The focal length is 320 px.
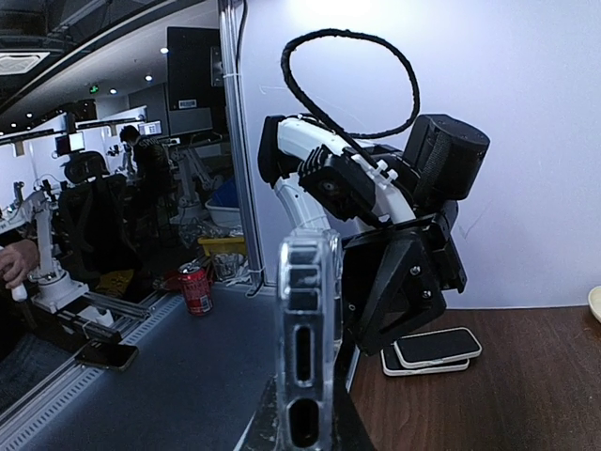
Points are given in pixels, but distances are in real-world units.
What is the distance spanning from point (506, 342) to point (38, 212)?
3.736 feet

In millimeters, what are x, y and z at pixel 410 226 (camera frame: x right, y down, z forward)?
(76, 3, 222)

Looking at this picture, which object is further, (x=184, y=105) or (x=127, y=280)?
(x=127, y=280)

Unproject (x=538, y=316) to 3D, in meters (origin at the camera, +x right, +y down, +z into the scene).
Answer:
(0.498, 0.198, 0.534)

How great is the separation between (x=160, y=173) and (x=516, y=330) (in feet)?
12.08

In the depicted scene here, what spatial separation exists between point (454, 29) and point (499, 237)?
0.44 meters

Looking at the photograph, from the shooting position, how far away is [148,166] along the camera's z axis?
3.31 m

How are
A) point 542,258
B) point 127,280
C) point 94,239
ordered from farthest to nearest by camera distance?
point 94,239
point 127,280
point 542,258

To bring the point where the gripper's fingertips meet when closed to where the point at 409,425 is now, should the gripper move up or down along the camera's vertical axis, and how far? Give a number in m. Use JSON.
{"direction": "down", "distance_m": 0.231}

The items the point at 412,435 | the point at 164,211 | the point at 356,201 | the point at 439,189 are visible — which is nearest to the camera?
the point at 356,201

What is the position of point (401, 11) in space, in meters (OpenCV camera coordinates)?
(0.193, -0.422, 0.521)

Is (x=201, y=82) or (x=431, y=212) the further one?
(x=201, y=82)

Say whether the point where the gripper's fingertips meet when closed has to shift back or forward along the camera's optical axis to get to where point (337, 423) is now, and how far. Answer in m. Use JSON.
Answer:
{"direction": "back", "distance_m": 0.027}

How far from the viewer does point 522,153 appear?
1.762ft

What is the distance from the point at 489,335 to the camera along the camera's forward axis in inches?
20.44

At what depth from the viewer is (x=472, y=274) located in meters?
0.65

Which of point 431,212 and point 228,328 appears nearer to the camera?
point 431,212

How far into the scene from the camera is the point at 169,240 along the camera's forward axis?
138.49 inches

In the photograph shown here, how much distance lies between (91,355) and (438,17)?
99.2cm

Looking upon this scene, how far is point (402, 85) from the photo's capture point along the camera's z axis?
57.2 centimetres

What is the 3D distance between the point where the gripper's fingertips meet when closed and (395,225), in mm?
161

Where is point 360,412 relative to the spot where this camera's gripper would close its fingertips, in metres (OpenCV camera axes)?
(0.080, 0.225, 0.320)

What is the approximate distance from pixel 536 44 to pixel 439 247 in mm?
581

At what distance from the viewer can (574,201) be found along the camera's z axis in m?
0.52

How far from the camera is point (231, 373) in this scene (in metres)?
0.51

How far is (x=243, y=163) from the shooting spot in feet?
2.39

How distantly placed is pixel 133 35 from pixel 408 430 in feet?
16.39
